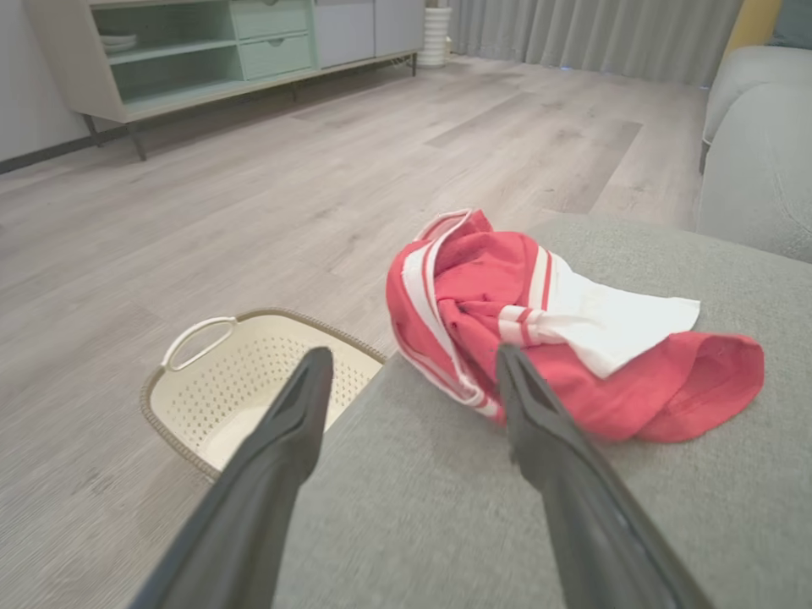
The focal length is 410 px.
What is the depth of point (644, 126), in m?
1.93
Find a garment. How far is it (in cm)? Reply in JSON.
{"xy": [631, 398], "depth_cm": 19.3}
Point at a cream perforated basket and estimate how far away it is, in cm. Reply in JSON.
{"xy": [233, 380], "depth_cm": 62.0}
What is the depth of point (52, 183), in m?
1.35
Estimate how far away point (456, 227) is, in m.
0.26
